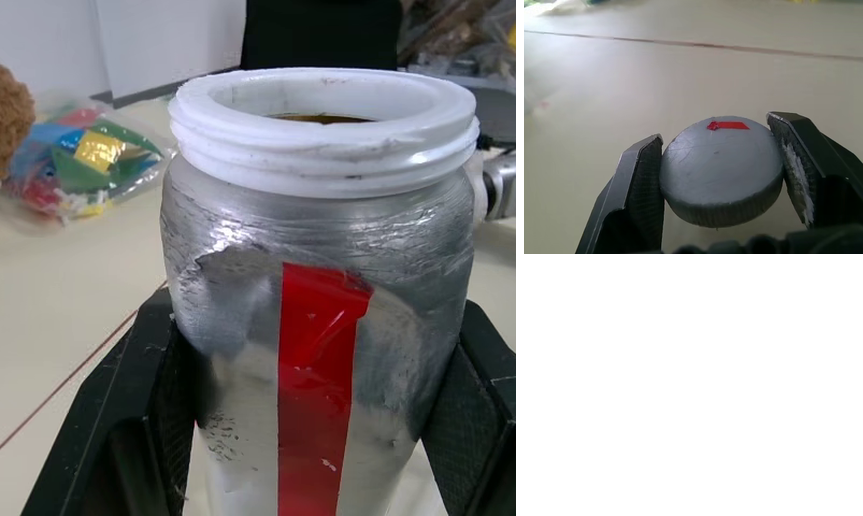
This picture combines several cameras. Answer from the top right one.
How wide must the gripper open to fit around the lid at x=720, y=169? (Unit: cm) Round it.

about 4 cm

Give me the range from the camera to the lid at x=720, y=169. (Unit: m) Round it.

about 0.08 m

